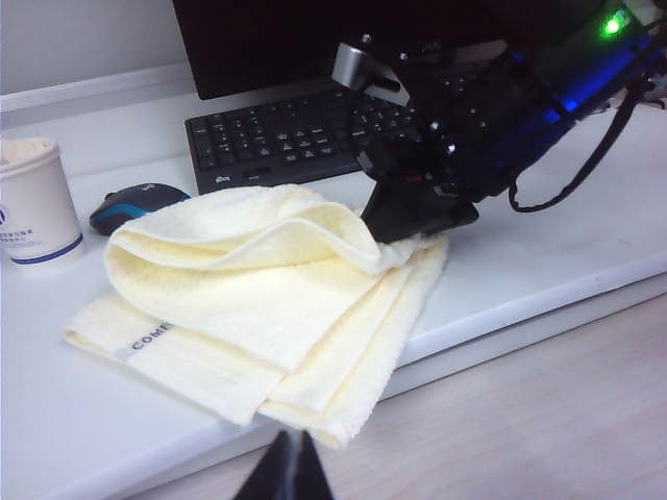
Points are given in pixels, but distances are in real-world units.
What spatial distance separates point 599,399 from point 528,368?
4.4cm

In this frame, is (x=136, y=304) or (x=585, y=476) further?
(x=136, y=304)

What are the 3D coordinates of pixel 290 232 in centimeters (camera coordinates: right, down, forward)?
(-3.2, -1.1, 28.8)

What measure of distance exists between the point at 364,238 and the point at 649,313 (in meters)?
0.228

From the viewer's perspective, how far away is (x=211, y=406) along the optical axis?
9.71 inches

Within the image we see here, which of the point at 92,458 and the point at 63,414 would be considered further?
the point at 63,414

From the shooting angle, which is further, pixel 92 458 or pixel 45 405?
pixel 45 405

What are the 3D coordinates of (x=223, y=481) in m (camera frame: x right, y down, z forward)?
(-0.066, 0.128, 0.265)

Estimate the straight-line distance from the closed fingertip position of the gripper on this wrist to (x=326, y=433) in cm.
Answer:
13.2

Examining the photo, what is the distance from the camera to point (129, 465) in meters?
0.227

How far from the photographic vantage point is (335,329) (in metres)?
0.275

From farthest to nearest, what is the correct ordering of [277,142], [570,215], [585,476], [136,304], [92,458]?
[277,142] > [570,215] > [136,304] > [585,476] > [92,458]

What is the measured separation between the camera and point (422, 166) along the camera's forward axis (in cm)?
27.2

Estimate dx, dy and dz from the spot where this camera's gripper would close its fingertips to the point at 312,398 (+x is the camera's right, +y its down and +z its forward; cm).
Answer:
(-0.6, 3.5, 13.8)

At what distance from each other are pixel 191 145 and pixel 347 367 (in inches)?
14.18

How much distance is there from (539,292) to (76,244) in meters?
0.358

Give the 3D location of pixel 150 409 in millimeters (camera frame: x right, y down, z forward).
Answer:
(-102, 84, 252)

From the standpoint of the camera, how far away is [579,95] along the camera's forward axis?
23.3 centimetres

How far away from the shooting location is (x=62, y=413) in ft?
0.840

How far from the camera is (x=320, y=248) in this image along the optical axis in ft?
0.979

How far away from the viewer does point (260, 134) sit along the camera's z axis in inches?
20.55

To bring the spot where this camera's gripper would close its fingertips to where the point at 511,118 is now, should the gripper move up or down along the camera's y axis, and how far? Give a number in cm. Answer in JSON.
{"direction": "up", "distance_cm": 10.7}

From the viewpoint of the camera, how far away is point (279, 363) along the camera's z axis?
0.254 m

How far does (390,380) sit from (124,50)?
1.608ft

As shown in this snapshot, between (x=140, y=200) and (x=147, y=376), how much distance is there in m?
0.191

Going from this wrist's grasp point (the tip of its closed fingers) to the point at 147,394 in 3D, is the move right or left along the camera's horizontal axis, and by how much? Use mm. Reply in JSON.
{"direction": "left", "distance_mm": 98}

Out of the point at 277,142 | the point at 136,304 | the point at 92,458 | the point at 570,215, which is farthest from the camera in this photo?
the point at 277,142
